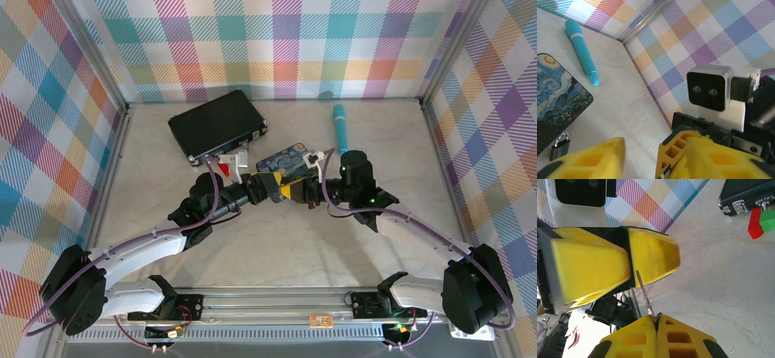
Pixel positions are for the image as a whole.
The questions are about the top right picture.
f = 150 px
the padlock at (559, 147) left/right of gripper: left
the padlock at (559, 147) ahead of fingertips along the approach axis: 11.2 cm
